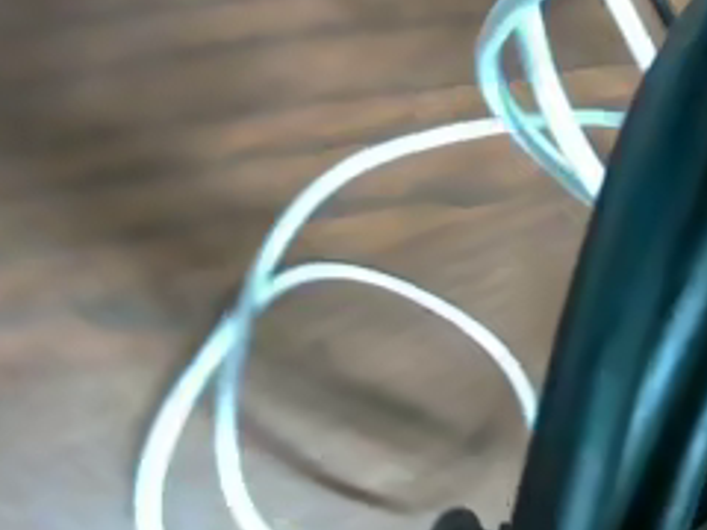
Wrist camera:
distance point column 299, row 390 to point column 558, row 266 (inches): 3.3
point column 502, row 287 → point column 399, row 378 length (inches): 1.6
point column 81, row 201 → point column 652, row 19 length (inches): 7.1
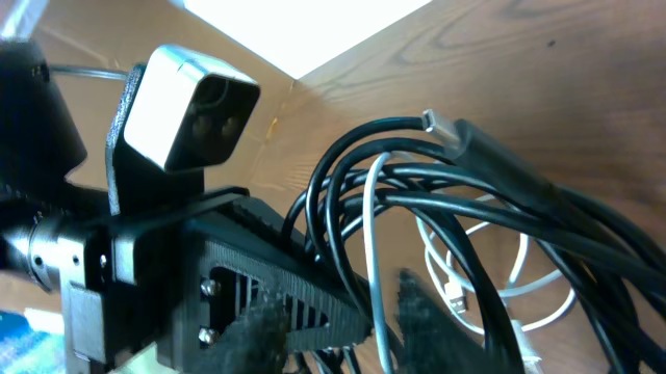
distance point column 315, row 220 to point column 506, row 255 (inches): 7.9
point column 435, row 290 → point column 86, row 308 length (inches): 10.4
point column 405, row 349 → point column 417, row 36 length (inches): 21.2
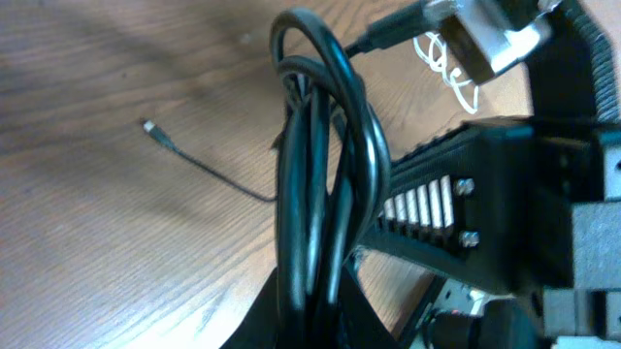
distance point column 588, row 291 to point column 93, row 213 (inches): 12.4
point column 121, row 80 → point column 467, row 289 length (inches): 20.7
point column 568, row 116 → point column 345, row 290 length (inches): 4.6
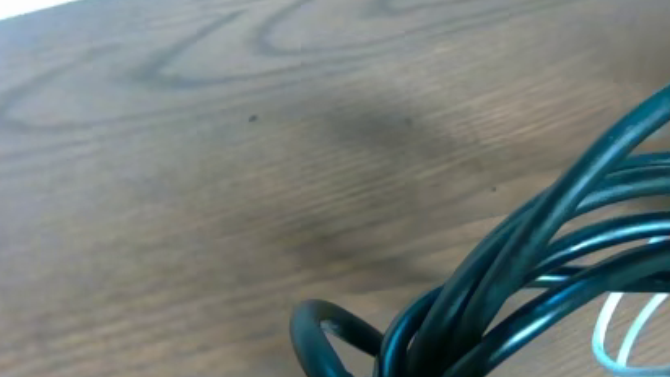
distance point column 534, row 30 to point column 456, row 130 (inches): 5.2
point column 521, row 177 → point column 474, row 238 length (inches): 2.5
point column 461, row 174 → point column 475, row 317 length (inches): 12.4
